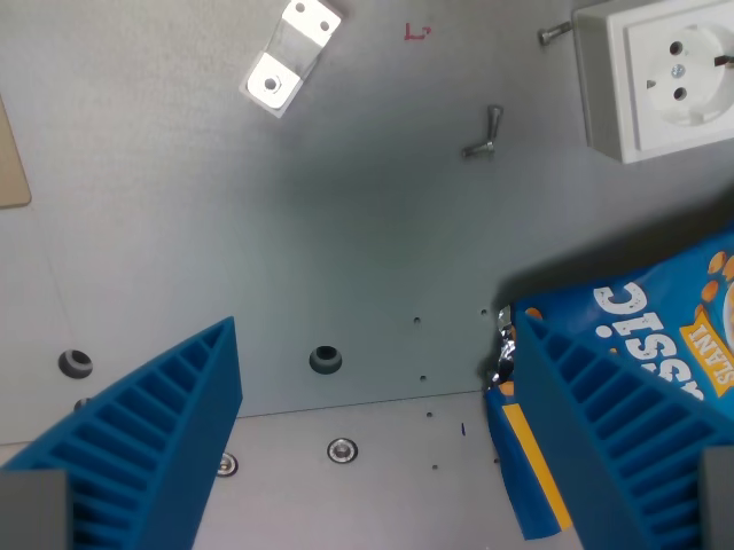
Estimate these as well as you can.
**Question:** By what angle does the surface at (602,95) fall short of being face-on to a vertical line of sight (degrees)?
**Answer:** 90 degrees

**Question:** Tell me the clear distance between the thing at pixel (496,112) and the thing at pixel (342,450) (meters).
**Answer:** 0.17m

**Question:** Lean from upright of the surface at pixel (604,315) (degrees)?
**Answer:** 82 degrees

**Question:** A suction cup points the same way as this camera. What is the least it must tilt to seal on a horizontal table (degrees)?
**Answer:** 22 degrees

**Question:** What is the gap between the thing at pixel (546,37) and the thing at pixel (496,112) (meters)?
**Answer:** 0.03m

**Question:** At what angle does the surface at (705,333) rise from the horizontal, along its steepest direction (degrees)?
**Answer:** 16 degrees

